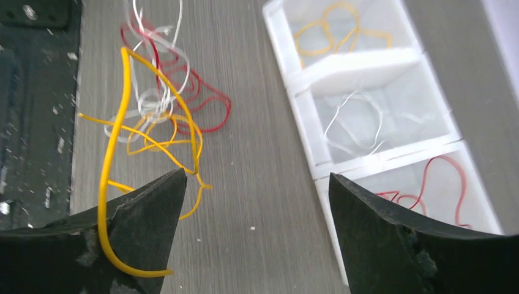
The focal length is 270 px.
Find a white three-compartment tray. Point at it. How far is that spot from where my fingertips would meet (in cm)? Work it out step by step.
Where the fingertips would meet: pixel (255, 178), depth ≈ 14.9 cm
White three-compartment tray: pixel (390, 133), depth ≈ 38.8 cm
Forward = object depth - fingertip depth = 38.8 - 14.9 = 23.9 cm
Right of the fingertips ≈ 19.3 cm
Down from the fingertips ≈ -3.8 cm
Straight-line distance = √(forward² + right² + down²) = √(23.9² + 19.3² + (-3.8)²) = 31.0 cm
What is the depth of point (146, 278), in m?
0.10
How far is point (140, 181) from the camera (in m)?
0.29
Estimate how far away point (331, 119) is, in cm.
37.1
